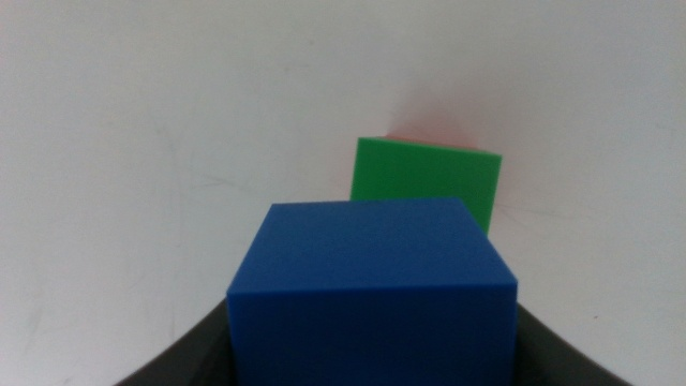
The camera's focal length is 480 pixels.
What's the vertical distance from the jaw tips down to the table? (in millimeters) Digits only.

145

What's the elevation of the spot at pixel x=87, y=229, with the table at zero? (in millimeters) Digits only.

0

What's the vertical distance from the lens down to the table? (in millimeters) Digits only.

260

